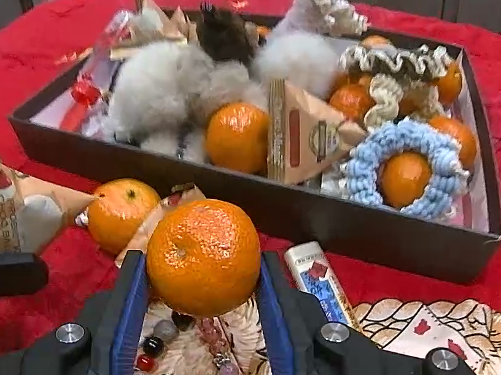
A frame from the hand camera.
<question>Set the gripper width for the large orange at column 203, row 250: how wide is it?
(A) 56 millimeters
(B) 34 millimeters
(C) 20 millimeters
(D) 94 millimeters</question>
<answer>(B) 34 millimeters</answer>
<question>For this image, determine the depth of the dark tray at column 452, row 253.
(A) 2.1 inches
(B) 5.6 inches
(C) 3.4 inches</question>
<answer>(B) 5.6 inches</answer>
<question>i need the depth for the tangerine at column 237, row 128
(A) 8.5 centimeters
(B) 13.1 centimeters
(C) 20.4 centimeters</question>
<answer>(C) 20.4 centimeters</answer>
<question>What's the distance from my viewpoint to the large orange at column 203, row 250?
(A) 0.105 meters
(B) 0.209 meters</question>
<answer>(A) 0.105 meters</answer>
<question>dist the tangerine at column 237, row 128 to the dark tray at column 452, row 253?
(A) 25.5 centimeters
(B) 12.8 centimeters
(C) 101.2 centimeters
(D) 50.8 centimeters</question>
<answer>(B) 12.8 centimeters</answer>
